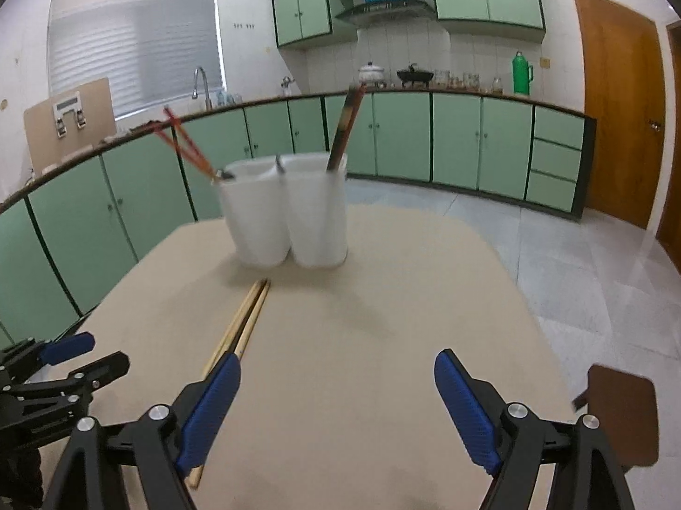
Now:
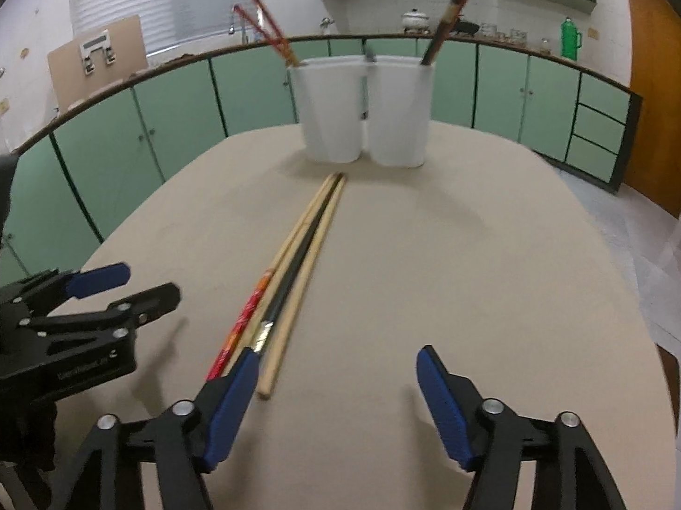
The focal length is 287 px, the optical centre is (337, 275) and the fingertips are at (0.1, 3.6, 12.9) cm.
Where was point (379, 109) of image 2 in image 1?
[295, 218]
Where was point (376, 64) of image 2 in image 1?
[285, 177]
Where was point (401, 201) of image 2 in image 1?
[314, 310]
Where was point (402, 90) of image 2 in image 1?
[312, 199]
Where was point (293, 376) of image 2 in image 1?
[221, 471]
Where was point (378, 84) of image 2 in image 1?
[290, 197]
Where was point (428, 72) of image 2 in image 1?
[336, 178]
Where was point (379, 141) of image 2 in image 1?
[299, 245]
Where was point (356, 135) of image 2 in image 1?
[280, 238]
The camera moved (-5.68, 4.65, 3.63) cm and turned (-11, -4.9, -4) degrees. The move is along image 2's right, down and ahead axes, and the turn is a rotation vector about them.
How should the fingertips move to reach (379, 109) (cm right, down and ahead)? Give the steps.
Match in image 1: (295, 218)
Lens distortion: too large to triangulate
Estimated depth ≈ 25.3 cm
Right of the camera ≈ 4.3 cm
Down from the camera ≈ -16.9 cm
Offset = (right, down, depth) − fingertips = (4.3, -16.9, 25.3) − (0.1, 3.6, 12.9) = (4.2, -20.5, 12.4) cm
Would the fingertips close on that exact spot? no
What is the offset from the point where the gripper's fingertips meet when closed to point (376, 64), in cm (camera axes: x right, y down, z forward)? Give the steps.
Match in image 1: (285, 177)
Lens distortion: too large to triangulate
Estimated depth ≈ 21.2 cm
Right of the camera ≈ 3.6 cm
Down from the camera ≈ -19.7 cm
Offset = (right, down, depth) − fingertips = (3.6, -19.7, 21.2) − (0.1, 3.6, 12.9) = (3.5, -23.3, 8.3) cm
Would the fingertips close on that exact spot? no
